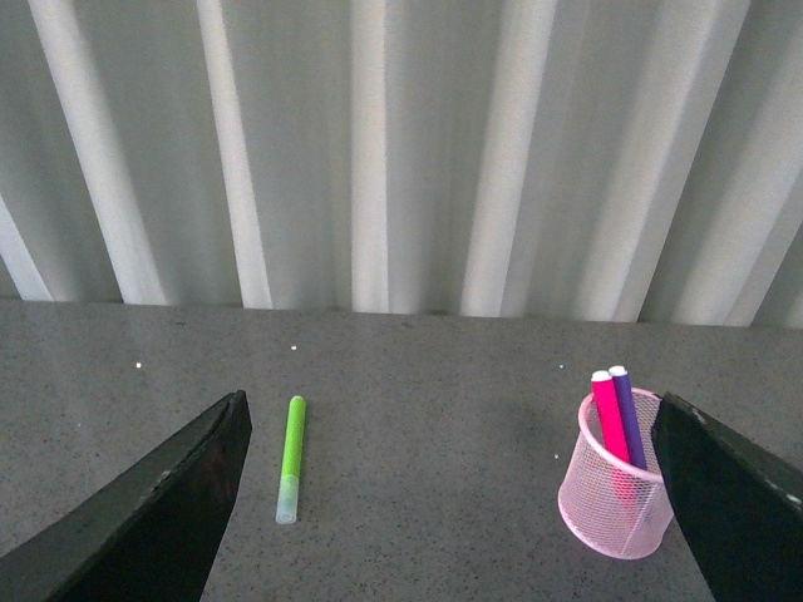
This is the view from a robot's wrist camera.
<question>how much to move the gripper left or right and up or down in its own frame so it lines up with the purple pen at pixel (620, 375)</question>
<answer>15.6 cm to the right / 16.2 cm down</answer>
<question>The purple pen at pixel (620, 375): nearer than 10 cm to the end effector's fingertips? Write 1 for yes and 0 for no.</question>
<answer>0</answer>
